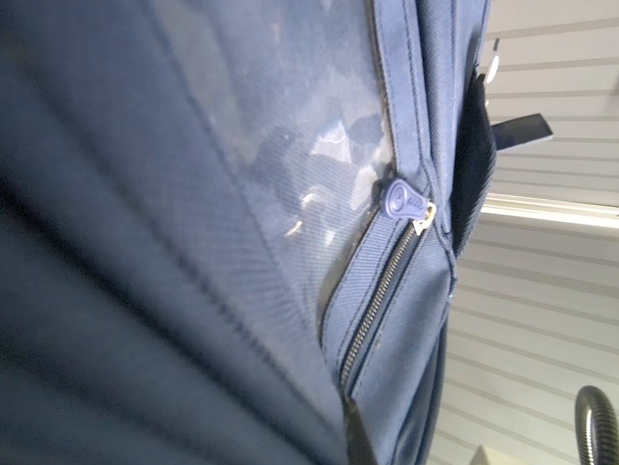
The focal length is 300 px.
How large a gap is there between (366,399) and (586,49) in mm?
532

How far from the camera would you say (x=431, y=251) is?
0.129 meters

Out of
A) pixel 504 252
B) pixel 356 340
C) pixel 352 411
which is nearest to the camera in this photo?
pixel 352 411

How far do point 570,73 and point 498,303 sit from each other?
0.502 m

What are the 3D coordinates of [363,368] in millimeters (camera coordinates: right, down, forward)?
(20, 45, 105)

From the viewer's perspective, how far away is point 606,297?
0.630m

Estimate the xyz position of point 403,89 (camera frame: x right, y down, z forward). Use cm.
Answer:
(3.2, -4.5, 10.1)

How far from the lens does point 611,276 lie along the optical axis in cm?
63.7

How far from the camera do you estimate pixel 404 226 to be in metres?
0.118

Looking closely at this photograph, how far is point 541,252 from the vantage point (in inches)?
28.20

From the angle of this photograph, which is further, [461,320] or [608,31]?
[461,320]

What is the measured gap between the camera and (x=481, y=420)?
672 mm

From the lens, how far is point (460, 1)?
0.107 metres

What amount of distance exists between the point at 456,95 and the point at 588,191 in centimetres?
76.0

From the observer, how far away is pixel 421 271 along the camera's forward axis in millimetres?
124

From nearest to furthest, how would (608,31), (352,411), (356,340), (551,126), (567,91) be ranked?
(352,411) → (356,340) → (608,31) → (567,91) → (551,126)

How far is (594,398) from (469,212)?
0.401ft

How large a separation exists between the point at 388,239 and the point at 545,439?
31.86 inches

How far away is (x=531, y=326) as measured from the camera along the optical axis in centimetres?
68.1

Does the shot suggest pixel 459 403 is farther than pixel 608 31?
Yes

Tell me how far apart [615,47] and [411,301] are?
0.500 metres

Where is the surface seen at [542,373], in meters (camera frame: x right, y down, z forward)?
(0.534, 0.300, 0.645)
